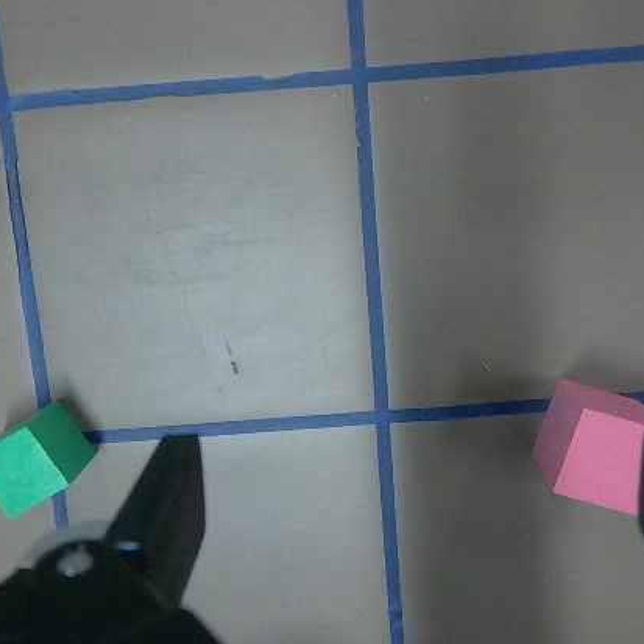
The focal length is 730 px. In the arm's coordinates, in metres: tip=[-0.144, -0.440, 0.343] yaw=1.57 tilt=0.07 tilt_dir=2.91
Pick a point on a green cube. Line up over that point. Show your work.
Green cube: pixel (46, 451)
Going straight down, the gripper lands at: (388, 256)
Error right in the image: about -0.224 m
Error up in the image: about -0.118 m
Image right, in the arm's axes = (cos(yaw), sin(yaw)) = (cos(1.57), sin(1.57)) = (0.001, 1.000)
Image up, in the arm's axes = (-sin(yaw), cos(yaw)) = (-1.000, 0.001)
Move = error right * image right + error up * image up = -0.224 * (0.001, 1.000) + (-0.118) * (-1.000, 0.001) = (0.118, -0.224) m
Target = tip + move = (-0.144, -0.440) + (0.118, -0.224) = (-0.026, -0.664) m
Distance to move = sqrt(0.118^2 + (-0.224)^2) = 0.253 m
Lined up before moving (within 0.02 m)? 0.253 >= 0.02, so no
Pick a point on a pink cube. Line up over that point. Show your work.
Pink cube: pixel (590, 443)
Going straight down, the gripper lands at: (388, 256)
Error right in the image: about 0.123 m
Error up in the image: about -0.113 m
Image right, in the arm's axes = (cos(yaw), sin(yaw)) = (cos(1.57), sin(1.57)) = (0.001, 1.000)
Image up, in the arm's axes = (-sin(yaw), cos(yaw)) = (-1.000, 0.001)
Move = error right * image right + error up * image up = 0.123 * (0.001, 1.000) + (-0.113) * (-1.000, 0.001) = (0.113, 0.123) m
Target = tip + move = (-0.144, -0.440) + (0.113, 0.123) = (-0.031, -0.317) m
Distance to move = sqrt(0.113^2 + 0.123^2) = 0.167 m
Lined up before moving (within 0.02 m)? 0.167 >= 0.02, so no
